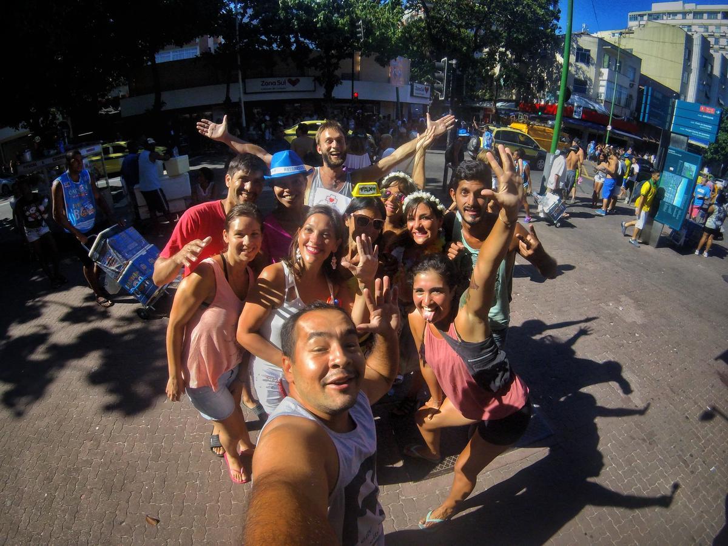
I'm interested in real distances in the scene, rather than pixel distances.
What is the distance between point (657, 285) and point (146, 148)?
9.63 m

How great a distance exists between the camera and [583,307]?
5836 millimetres

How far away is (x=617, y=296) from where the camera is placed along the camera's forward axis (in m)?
6.24

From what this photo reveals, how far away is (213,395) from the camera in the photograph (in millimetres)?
2592

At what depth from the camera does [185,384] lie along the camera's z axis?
2.53 m

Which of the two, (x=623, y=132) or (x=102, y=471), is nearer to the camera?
(x=102, y=471)

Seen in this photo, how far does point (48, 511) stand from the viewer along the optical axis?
2.75 metres

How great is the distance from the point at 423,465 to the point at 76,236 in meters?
4.71

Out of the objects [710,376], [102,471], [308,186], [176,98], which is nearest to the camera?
[102,471]

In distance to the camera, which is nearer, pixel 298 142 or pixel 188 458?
pixel 188 458

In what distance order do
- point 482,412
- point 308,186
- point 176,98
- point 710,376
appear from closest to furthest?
point 482,412
point 308,186
point 710,376
point 176,98

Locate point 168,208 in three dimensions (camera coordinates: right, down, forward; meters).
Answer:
(-3.86, -1.28, 8.53)

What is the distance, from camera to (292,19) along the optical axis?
24.2 m

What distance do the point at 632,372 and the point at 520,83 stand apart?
33.6 metres

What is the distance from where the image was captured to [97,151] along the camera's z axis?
8.38m

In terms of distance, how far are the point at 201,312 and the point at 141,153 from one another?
6855 mm

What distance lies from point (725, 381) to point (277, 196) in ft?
15.9

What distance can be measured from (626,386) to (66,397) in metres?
5.26

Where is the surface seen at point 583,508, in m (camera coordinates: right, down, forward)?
(1.45, 1.56, 2.85)

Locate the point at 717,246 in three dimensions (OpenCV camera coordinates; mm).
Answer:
(8069, -616, 9836)

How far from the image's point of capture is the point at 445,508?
2645 mm

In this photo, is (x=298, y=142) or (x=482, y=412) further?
(x=298, y=142)

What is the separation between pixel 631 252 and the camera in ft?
28.0
